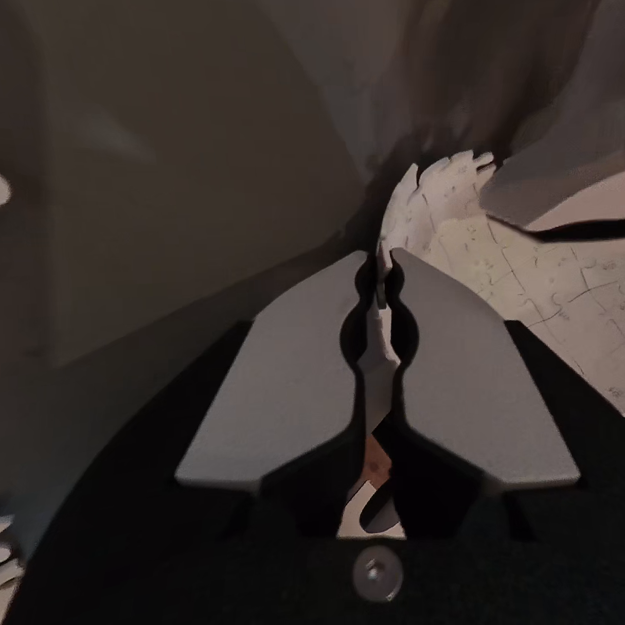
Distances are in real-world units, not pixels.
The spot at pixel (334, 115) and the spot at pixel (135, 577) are 3.9 in apart.
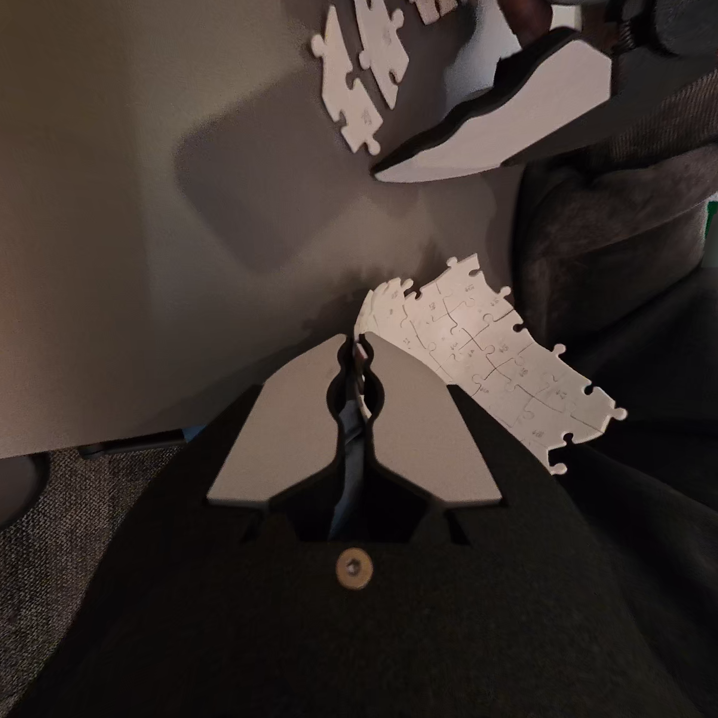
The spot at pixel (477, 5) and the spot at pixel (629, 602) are 15.6 in apart.
